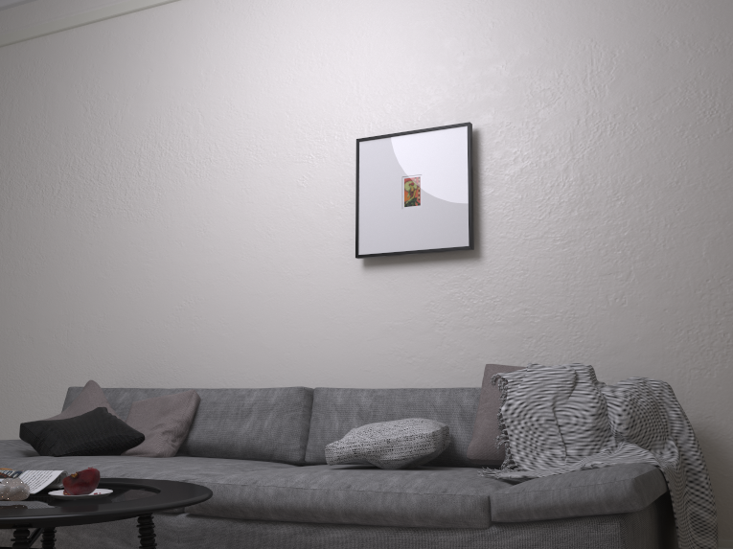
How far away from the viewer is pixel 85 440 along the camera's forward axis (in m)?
3.59

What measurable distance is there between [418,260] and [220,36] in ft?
5.73

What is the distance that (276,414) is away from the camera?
12.1 ft

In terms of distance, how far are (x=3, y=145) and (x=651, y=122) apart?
3884 millimetres

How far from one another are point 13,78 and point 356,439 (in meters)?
3.67

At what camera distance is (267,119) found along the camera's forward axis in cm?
438

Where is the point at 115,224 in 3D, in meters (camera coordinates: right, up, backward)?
(-1.41, 0.28, -4.77)

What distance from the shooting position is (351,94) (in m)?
4.16

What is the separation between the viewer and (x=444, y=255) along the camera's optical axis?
3.83m

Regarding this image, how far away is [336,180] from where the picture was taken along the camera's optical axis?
13.6 ft

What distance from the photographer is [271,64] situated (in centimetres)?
441

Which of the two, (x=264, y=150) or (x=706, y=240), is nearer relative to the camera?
(x=706, y=240)

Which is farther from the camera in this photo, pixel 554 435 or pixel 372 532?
pixel 554 435

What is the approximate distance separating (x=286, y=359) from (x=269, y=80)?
4.75 feet

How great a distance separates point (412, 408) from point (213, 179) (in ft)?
5.86

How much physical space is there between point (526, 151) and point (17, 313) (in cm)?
316

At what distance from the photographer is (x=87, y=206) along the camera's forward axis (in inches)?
192

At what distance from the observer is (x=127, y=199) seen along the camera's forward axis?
4.75m

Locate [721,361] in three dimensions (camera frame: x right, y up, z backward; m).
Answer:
(1.36, -0.33, -3.24)

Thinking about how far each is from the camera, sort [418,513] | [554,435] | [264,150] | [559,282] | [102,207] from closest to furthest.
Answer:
[418,513] < [554,435] < [559,282] < [264,150] < [102,207]

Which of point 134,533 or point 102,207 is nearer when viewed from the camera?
point 134,533

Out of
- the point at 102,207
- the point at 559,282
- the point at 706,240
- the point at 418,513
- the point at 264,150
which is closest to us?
the point at 418,513

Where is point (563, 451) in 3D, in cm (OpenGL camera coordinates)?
(67, -60, -289)
